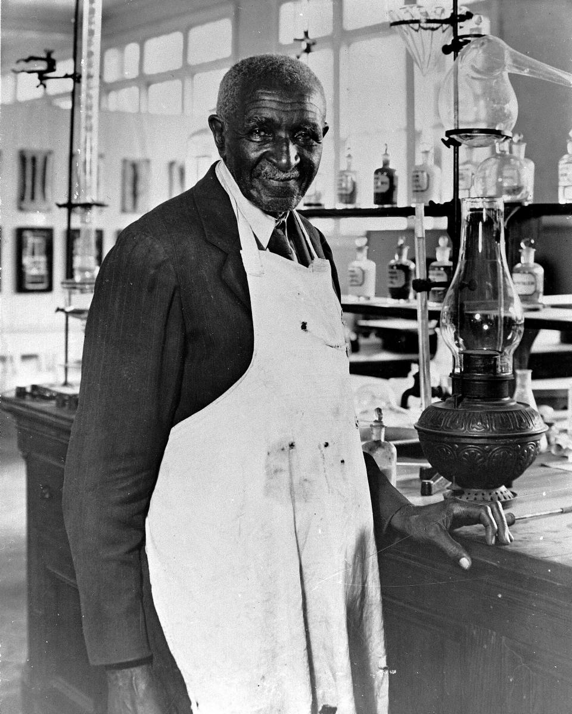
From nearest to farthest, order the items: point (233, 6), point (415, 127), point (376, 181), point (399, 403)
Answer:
point (233, 6)
point (376, 181)
point (399, 403)
point (415, 127)

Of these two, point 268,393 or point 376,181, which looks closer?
point 268,393

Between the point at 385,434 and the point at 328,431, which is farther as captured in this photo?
the point at 385,434

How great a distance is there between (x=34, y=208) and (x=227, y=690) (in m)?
1.46

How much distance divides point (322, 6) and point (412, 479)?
121 inches

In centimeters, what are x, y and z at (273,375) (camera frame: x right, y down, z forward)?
(-2, 3, 127)

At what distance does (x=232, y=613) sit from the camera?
4.19 feet

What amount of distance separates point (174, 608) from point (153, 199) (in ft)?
4.84

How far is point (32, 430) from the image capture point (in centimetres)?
260

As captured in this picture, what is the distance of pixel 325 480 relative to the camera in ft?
4.29

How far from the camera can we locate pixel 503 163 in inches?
96.8

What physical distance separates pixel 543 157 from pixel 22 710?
9.39 ft

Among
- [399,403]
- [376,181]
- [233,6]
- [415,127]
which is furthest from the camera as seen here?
[415,127]

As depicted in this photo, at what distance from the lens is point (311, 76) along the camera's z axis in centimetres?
125

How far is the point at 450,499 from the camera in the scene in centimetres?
140

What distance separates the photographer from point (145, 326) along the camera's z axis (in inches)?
46.5

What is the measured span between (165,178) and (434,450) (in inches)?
56.8

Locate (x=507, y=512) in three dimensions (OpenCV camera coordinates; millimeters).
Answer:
(374, 262, 1552)

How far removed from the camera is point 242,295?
1.26 meters

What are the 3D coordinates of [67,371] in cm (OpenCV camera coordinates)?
(-64, 4, 267)

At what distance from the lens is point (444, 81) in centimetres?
216

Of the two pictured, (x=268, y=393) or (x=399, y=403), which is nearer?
(x=268, y=393)

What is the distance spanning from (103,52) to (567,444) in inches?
58.5
